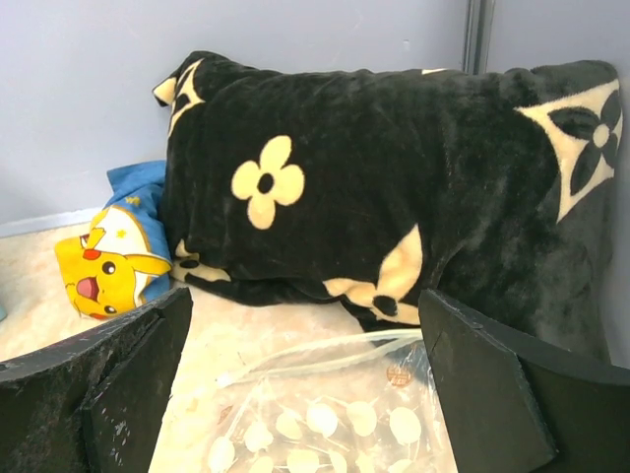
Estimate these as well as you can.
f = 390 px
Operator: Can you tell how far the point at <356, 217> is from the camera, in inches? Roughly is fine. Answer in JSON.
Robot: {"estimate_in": 15}
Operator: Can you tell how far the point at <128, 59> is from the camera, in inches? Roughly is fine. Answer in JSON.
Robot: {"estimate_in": 25}
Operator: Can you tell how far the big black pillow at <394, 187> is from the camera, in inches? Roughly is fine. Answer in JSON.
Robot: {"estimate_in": 15}
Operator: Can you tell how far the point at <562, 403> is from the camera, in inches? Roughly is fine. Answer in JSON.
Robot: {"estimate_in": 3}
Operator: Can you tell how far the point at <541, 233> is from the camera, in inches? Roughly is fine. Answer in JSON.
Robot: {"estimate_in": 13}
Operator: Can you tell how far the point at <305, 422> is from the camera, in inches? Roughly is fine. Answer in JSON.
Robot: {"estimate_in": 16}
